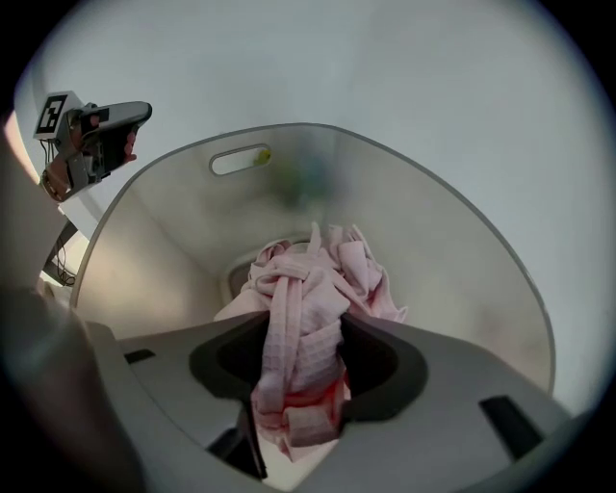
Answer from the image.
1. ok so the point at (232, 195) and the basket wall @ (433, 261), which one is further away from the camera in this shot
The point at (232, 195) is the more distant one.
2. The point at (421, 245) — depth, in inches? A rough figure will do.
I'd estimate 5 inches.
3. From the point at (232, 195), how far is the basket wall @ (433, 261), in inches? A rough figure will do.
I'd say 10 inches.
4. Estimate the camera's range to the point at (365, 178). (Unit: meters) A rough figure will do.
That's 0.17 meters.
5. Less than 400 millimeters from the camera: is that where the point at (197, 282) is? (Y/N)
Y
